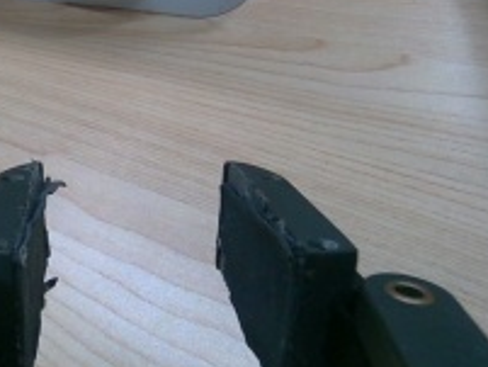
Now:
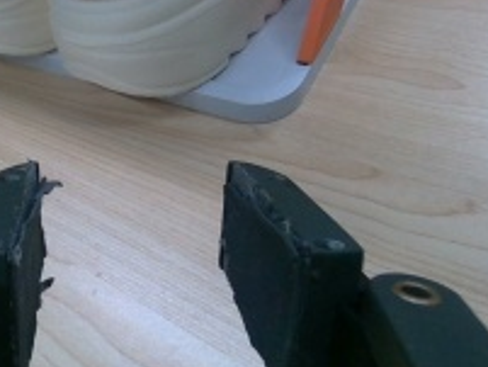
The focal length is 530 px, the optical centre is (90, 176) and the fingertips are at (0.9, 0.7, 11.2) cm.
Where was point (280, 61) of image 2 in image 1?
out of view
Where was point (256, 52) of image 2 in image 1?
out of view
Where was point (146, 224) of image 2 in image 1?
[112, 111]
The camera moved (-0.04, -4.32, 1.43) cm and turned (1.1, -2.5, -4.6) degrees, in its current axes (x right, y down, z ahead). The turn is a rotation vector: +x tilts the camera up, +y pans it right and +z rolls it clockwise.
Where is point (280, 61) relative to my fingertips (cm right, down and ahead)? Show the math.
In image 1: out of view, so can't triangulate
Estimated depth ≈ 24.3 cm
Right of the camera = (x - centre x) · depth / focal length = (280 - 90) · 24.3 / 530 = 8.7 cm
Down from the camera = (y - centre y) · depth / focal length = (61 - 176) · 24.3 / 530 = -5.3 cm
From the fingertips = (right, down, depth) - fingertips = (8.7, -5.3, 24.3) - (0.9, 0.7, 11.2) = (7.8, -6.0, 13.1) cm
Between the fingers? no
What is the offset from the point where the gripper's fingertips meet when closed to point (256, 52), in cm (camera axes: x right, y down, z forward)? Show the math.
In image 1: out of view, so can't triangulate
Estimated depth ≈ 25.1 cm
Right of the camera = (x - centre x) · depth / focal length = (256 - 90) · 25.1 / 530 = 7.9 cm
Down from the camera = (y - centre y) · depth / focal length = (52 - 176) · 25.1 / 530 = -5.9 cm
From the fingertips = (right, down, depth) - fingertips = (7.9, -5.9, 25.1) - (0.9, 0.7, 11.2) = (7.0, -6.6, 13.9) cm
Between the fingers? no
